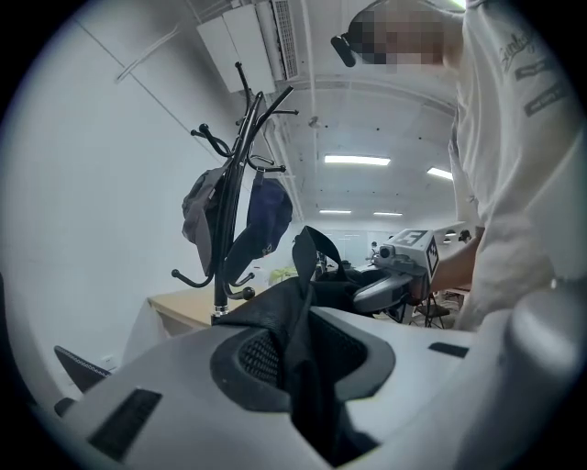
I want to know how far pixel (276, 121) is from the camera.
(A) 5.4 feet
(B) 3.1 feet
A
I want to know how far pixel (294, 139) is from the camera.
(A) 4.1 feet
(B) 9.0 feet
B
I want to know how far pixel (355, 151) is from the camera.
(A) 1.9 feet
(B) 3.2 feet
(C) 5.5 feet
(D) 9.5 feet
D
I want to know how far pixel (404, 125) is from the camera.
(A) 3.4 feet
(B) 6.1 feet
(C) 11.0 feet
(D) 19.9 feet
B
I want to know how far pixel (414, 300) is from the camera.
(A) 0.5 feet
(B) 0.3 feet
A
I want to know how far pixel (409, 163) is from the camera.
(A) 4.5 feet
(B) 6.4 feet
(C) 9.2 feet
C
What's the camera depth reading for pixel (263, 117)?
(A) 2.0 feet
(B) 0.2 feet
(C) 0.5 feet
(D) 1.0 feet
D
